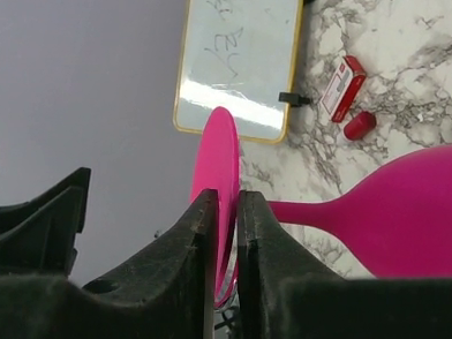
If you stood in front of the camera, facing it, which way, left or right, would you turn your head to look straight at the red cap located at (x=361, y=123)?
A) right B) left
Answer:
B) left
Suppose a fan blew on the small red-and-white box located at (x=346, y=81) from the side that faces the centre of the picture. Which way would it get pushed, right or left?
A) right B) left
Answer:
A) right
